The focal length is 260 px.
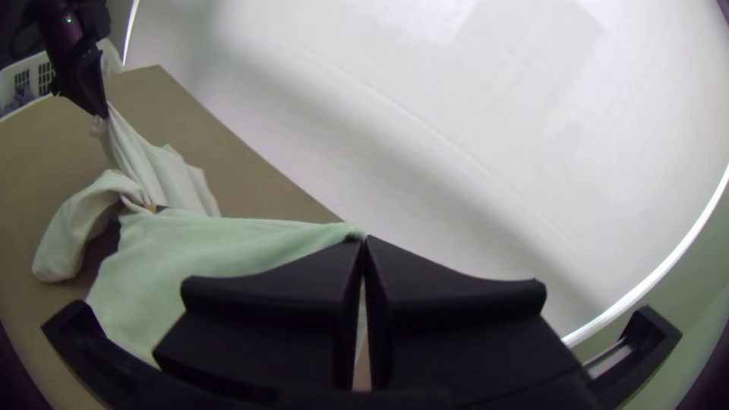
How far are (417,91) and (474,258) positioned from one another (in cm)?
35.6

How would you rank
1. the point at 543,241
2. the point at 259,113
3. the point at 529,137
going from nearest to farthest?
the point at 529,137
the point at 543,241
the point at 259,113

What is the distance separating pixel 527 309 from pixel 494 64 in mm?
406

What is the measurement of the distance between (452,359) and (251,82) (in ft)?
1.905

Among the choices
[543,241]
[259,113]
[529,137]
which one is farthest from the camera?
[259,113]

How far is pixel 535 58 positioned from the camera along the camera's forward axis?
31.6cm

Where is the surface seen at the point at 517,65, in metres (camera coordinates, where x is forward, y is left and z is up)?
(0.334, -0.239, 0.171)

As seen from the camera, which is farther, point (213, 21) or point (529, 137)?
point (213, 21)

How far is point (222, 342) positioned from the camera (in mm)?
31

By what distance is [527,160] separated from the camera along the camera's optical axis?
15.28 inches

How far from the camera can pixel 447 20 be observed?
0.343 meters

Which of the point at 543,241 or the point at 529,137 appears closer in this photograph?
the point at 529,137

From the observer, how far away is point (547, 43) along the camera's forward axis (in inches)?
11.73

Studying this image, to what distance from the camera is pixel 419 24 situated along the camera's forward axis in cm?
36.0

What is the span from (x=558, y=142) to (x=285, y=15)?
547 mm

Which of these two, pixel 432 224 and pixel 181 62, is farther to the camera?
pixel 181 62

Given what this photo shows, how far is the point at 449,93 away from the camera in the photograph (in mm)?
392

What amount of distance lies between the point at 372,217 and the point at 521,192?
0.298m

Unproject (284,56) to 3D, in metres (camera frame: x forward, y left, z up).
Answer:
(0.455, 0.157, 0.229)

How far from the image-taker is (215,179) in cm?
38.0

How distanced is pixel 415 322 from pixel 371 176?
1.510 feet

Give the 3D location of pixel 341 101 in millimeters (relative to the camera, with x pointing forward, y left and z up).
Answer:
(458, 43, 132)

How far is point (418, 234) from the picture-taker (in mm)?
513
